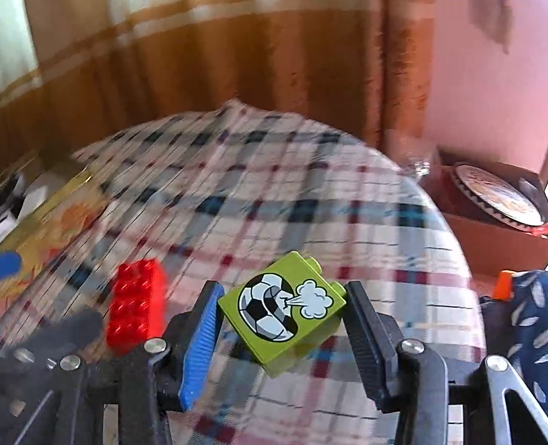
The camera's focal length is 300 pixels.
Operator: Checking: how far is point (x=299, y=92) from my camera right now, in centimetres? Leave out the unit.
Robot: 59.5
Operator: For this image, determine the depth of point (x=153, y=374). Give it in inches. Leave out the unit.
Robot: 2.6
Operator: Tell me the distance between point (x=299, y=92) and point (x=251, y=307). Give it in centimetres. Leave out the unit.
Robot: 58.1
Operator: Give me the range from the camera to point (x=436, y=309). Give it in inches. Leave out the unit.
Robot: 5.6
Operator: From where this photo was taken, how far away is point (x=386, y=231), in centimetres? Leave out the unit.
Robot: 19.1
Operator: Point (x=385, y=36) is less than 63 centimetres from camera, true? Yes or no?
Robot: Yes
